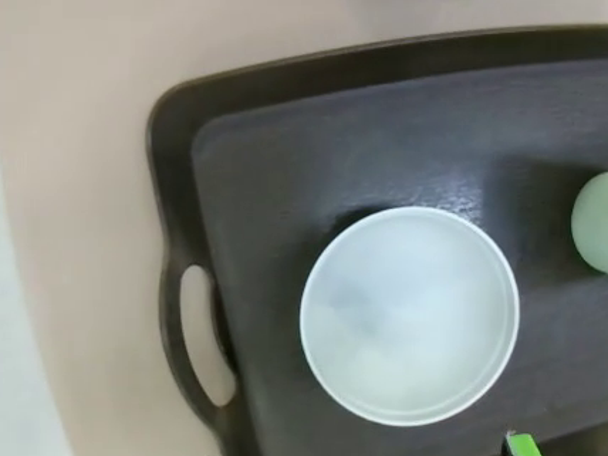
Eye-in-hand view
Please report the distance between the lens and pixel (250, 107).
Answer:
Looking through the camera, pixel (250, 107) is about 29.6 centimetres away.
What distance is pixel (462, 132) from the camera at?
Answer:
Pixel (462, 132) is at a depth of 31.2 centimetres.
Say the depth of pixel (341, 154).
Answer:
The distance between the lens and pixel (341, 154) is 30.5 centimetres.
